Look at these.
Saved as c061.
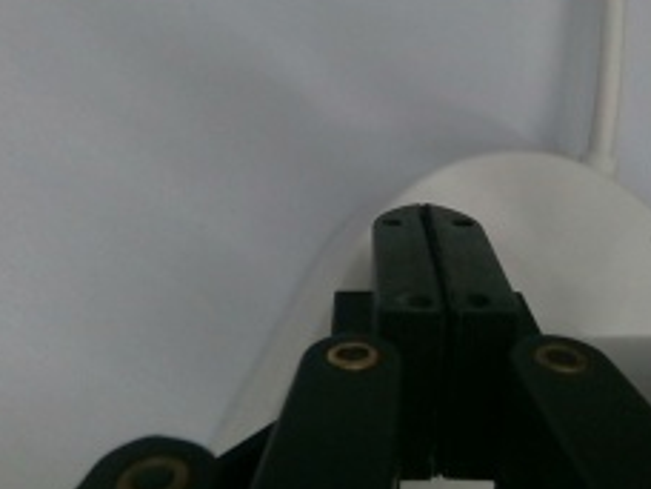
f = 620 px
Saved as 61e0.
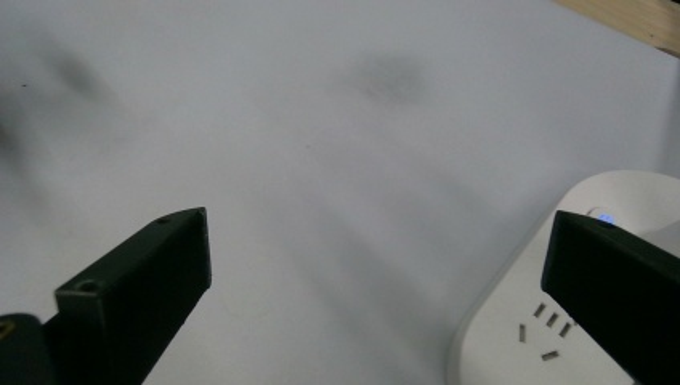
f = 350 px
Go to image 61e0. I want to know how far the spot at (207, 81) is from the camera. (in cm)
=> about 28.9cm
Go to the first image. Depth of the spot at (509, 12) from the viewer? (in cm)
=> about 17.3cm
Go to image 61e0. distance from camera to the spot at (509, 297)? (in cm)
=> about 16.5cm
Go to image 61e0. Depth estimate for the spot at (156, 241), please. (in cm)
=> about 7.2cm
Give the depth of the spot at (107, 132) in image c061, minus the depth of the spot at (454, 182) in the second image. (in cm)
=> -9.1cm
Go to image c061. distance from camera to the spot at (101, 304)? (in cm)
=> about 13.2cm
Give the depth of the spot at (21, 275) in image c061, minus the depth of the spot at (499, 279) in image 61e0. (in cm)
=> -4.5cm
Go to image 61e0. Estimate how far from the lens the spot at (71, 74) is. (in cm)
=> about 30.8cm
